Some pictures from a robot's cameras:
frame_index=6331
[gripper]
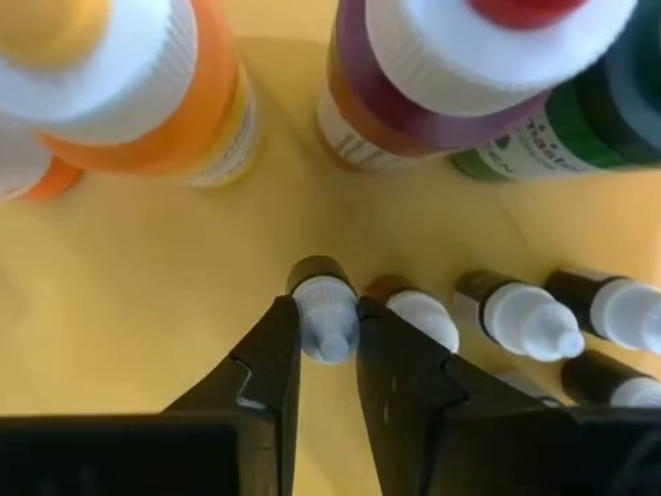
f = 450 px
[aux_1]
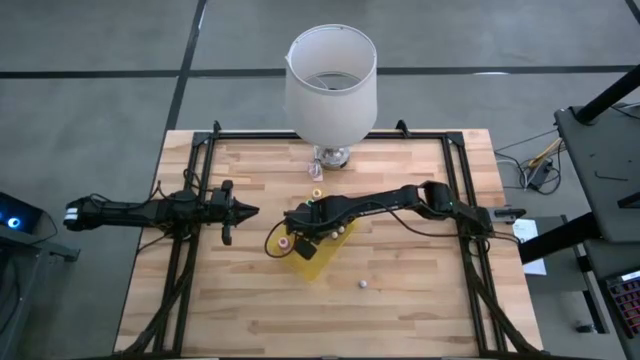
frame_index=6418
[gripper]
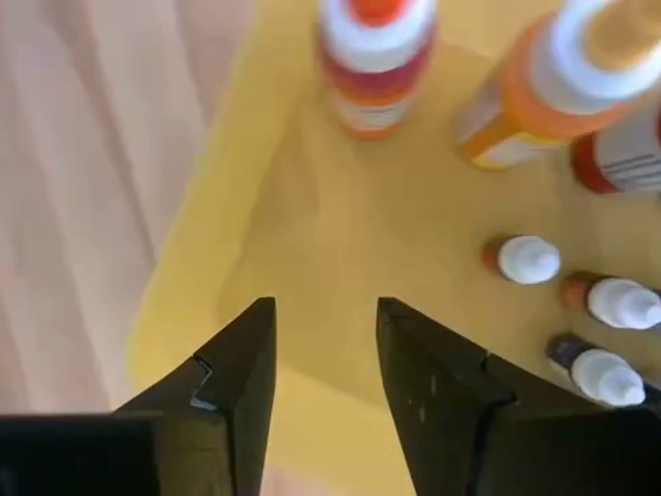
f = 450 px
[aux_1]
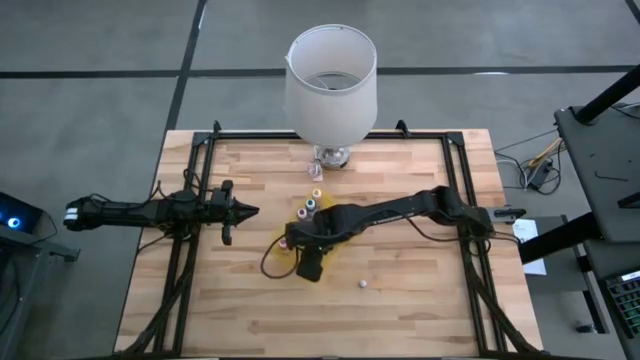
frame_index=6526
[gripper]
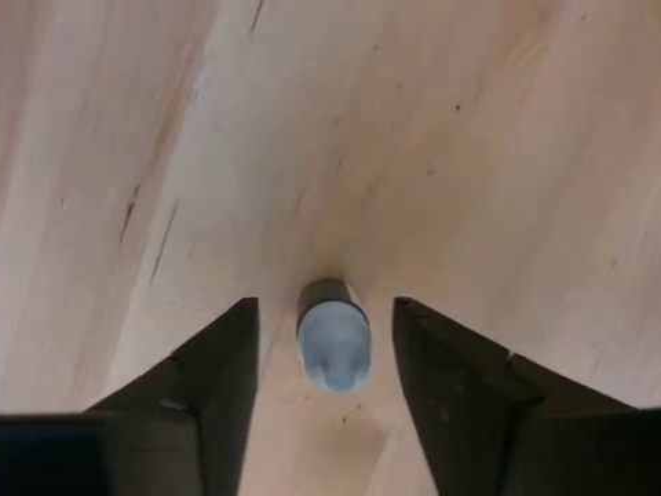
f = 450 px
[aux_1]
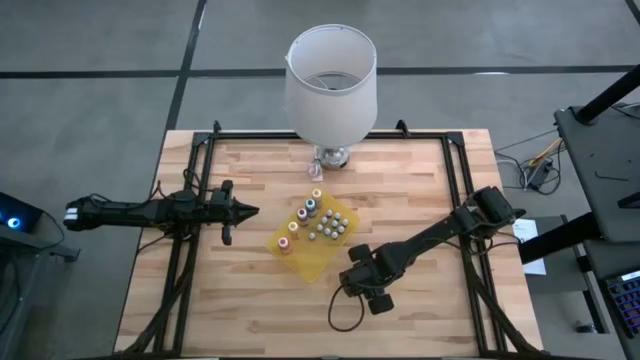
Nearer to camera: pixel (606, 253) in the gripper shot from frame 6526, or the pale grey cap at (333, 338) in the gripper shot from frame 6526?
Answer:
the pale grey cap at (333, 338) in the gripper shot from frame 6526
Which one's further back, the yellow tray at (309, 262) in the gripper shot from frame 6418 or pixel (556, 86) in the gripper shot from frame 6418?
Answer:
the yellow tray at (309, 262) in the gripper shot from frame 6418
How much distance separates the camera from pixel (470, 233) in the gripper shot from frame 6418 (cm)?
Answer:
roughly 20.5 cm
